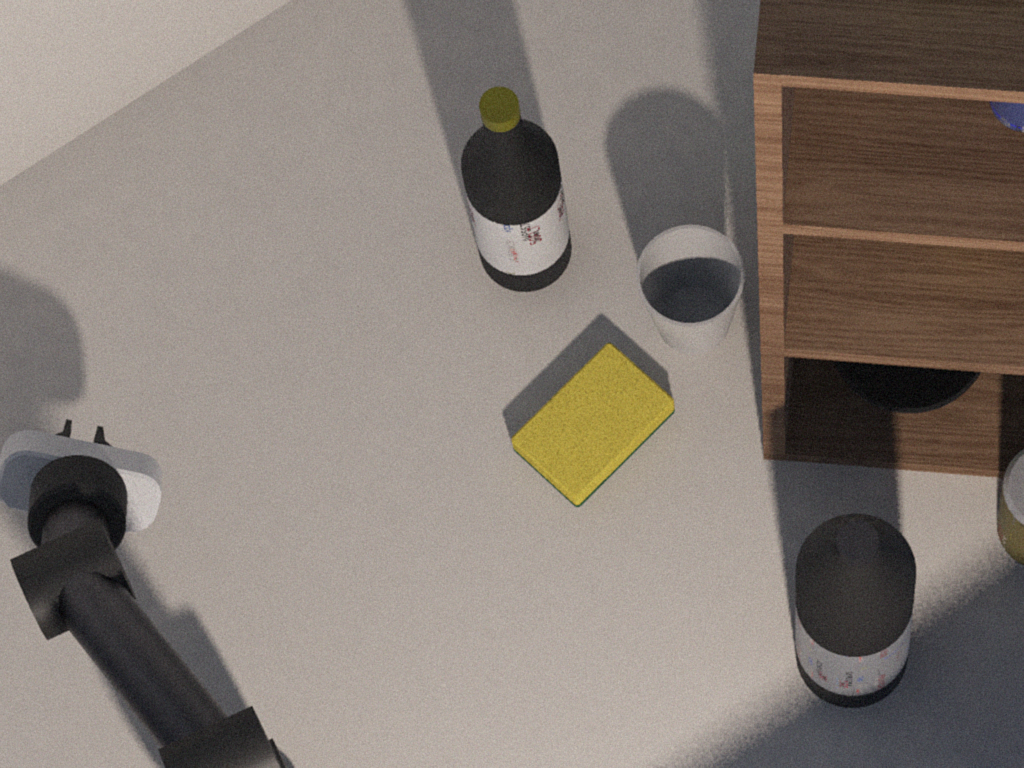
Prompt: The sponge located at <593, 424> — how wide is it in reality? Roughly is fine. Tell me briefly.
Response: I'd put it at 8 cm.

Prompt: how long the sponge located at <593, 424> in real life
Roughly is fine. Tell me briefly.
Response: Roughly 12 cm at its longest.

Prompt: What's the as-the-crow-flies distance from the bottle located at <854, 609> to the sponge located at <593, 424>? Roughly is fine. Tell me briefly.
Response: roughly 37 cm

